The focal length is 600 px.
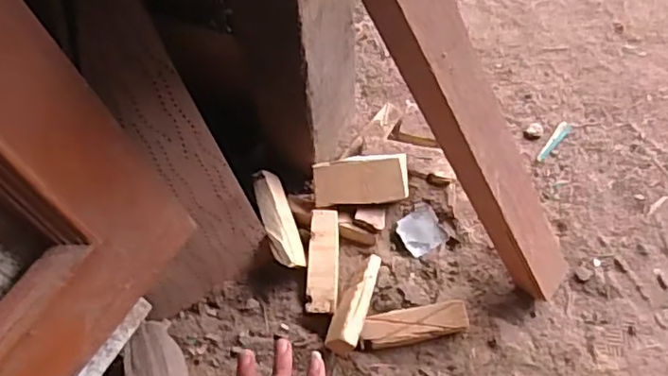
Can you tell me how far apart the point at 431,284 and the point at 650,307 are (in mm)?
258

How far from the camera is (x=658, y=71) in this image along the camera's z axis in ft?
2.850

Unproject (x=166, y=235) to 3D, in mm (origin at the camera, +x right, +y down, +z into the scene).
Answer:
(-162, 46, 578)

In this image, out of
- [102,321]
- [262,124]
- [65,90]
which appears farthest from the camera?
[262,124]

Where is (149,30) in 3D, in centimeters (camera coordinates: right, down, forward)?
(-16.9, -14.5, 55.2)

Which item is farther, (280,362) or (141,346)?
(141,346)

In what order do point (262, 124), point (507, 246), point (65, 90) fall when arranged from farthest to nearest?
point (262, 124) > point (507, 246) > point (65, 90)

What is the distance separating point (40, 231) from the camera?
1.597 feet

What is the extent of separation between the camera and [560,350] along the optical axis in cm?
70.2

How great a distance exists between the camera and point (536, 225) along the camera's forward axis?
648 mm

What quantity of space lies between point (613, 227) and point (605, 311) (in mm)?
111

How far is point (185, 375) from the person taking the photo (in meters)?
0.676

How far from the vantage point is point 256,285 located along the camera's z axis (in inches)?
29.03

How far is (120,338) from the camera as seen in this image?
645mm

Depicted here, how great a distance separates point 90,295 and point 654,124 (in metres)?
0.747

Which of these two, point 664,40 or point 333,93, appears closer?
point 333,93

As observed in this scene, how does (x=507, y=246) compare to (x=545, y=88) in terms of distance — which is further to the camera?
(x=545, y=88)

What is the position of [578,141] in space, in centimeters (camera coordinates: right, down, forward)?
(33.6, -6.4, 82.4)

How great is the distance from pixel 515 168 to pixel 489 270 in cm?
19.7

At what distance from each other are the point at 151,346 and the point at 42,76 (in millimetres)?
344

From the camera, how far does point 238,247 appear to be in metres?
0.716

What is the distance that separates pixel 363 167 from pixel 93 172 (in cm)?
35.4

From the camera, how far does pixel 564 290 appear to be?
738 millimetres
